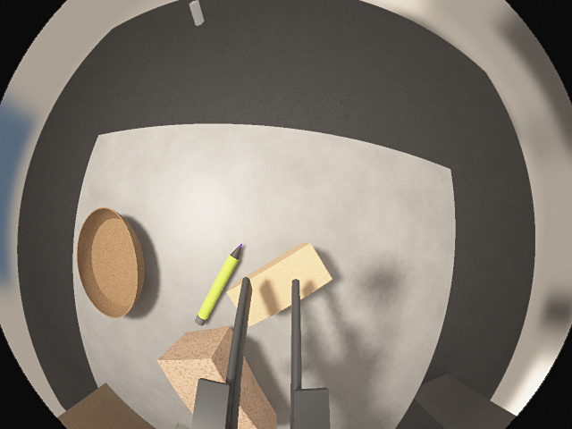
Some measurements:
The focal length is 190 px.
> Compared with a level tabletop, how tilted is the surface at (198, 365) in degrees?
0
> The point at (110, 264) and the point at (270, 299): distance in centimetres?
22.6
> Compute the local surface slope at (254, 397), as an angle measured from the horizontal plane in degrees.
90
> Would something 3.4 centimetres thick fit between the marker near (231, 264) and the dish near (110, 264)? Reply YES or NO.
YES
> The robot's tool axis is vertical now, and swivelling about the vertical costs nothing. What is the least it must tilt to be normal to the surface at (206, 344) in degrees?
90
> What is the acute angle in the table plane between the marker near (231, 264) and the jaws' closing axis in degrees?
62
